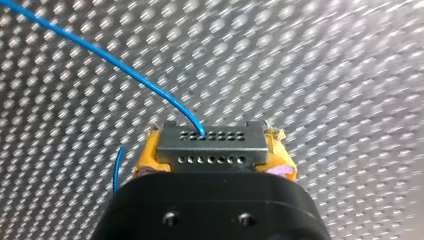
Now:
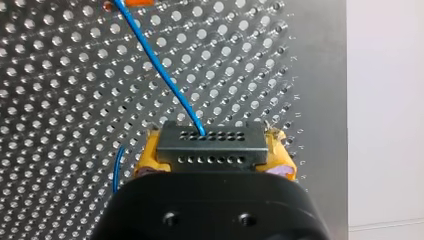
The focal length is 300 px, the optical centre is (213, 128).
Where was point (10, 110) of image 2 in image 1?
[103, 89]
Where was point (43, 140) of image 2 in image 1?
[134, 122]
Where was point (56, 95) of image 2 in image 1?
[155, 74]
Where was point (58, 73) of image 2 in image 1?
[160, 49]
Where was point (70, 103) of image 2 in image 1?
[169, 83]
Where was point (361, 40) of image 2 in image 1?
out of view
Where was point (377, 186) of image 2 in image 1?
out of view
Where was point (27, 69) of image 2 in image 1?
[127, 44]
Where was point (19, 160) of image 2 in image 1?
[107, 142]
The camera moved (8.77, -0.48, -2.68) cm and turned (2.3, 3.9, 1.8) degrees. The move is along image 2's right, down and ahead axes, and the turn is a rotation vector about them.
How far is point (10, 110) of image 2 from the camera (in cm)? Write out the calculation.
In image 1: (103, 89)
Lens distortion: small
With the camera's turn undone = (103, 89) rotated by (-2.3, -3.9, -1.8) degrees = (79, 104)
Disparity in x = 79 - 10 = 69 px
Pixels from centre = 79 - 213 = -134 px
Depth = (focal length × move right - pixels from centre × move ahead) / disparity = (300 × 8.77 - (-134) × (-2.68)) / 69 = (2631 - 359.12) / 69 = 2271.88 / 69 = 32.9 cm
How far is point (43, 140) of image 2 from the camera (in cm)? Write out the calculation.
In image 1: (134, 122)
Lens distortion: small
With the camera's turn undone = (134, 122) rotated by (-2.3, -3.9, -1.8) degrees = (112, 137)
Disparity in x = 112 - 43 = 69 px
Pixels from centre = 112 - 213 = -101 px
Depth = (focal length × move right - pixels from centre × move ahead) / disparity = (300 × 8.77 - (-101) × (-2.68)) / 69 = (2631 - 270.68) / 69 = 2360.32 / 69 = 34.2 cm
